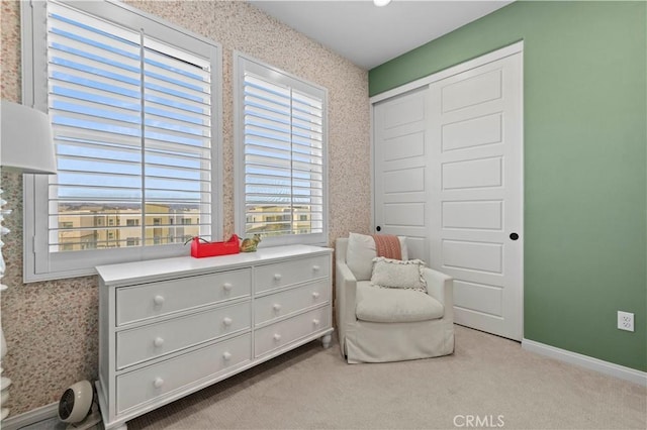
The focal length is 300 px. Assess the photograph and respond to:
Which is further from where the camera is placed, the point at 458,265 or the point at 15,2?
the point at 458,265

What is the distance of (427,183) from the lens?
302 centimetres

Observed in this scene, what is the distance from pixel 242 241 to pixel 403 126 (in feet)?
6.97

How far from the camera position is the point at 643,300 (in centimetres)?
185

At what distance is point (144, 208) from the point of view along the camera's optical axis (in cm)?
181

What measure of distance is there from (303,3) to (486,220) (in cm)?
236

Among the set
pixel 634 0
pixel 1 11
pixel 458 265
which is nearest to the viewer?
pixel 1 11

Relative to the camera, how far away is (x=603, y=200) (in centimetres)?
199

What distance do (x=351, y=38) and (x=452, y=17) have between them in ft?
2.93

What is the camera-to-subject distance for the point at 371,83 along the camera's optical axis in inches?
137

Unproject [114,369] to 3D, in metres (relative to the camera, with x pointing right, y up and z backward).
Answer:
(-0.96, -0.71, -1.36)

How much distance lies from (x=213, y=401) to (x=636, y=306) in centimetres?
267

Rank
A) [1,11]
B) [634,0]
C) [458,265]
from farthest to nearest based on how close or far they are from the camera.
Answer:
[458,265] > [634,0] > [1,11]

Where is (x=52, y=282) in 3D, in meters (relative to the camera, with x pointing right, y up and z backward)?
(-1.41, -0.35, -1.53)

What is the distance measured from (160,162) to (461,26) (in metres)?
2.80

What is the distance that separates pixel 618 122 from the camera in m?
1.93

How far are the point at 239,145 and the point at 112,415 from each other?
1.75 metres

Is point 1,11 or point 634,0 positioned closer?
point 1,11

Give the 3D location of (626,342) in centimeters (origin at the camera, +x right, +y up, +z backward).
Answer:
(196, -83, -191)

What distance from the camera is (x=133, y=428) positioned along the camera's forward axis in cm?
151

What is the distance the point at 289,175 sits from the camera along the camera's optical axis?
264cm

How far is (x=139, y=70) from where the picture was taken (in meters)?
1.79

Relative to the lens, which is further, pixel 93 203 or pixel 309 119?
pixel 309 119
